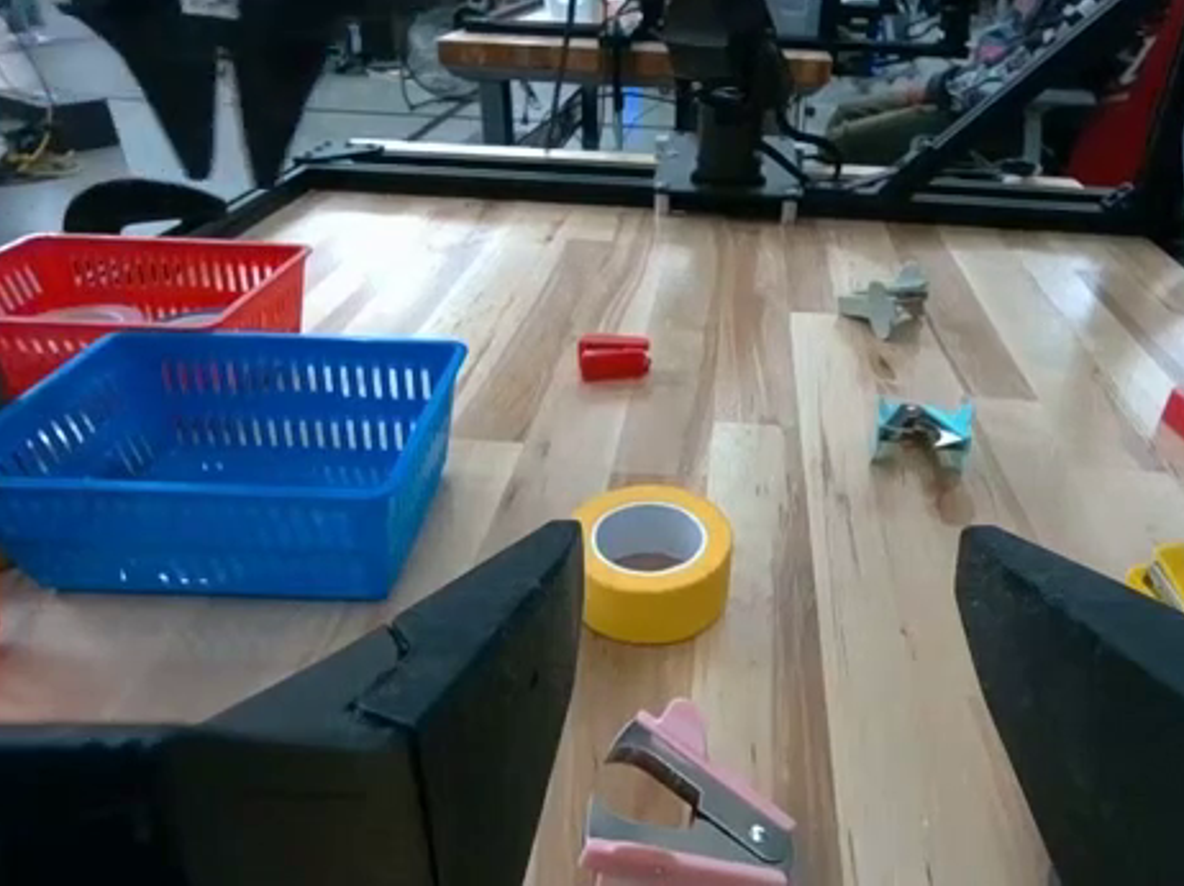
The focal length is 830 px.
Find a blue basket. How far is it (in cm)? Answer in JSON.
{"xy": [213, 464], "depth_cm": 37.0}
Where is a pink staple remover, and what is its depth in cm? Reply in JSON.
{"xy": [731, 848], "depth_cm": 22.0}
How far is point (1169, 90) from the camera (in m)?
0.646
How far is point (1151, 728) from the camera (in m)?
0.069
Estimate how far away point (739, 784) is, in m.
0.235
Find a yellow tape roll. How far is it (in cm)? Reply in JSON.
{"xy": [657, 536], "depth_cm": 32.1}
